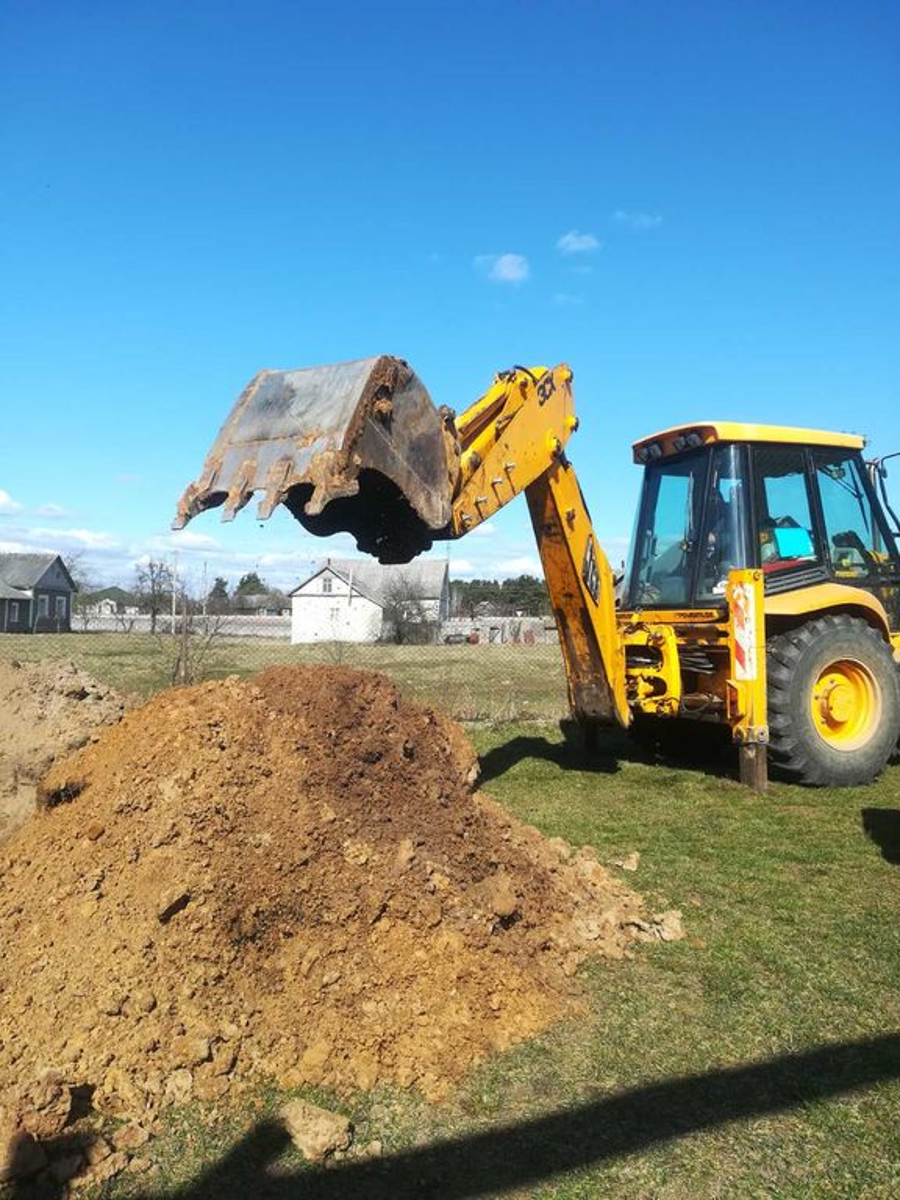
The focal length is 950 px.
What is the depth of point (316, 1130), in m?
2.883
